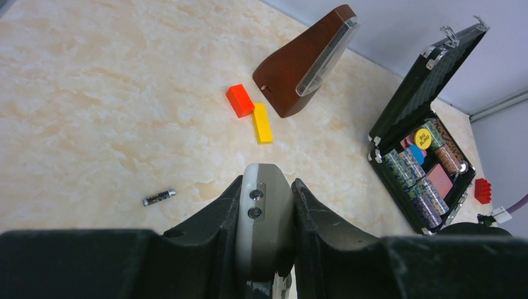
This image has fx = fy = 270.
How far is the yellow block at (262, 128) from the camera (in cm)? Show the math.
Physical size ≈ 7.6 cm
Endpoints: (257, 103), (266, 143)
Size in the image = √((266 − 257)² + (143 − 103)²) = 41 px
Depth = focal length × physical size / size in the image = 270 × 7.6 / 41 = 50.0 cm
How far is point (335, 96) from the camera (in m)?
0.609
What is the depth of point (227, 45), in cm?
52.1
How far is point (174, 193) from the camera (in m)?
0.370
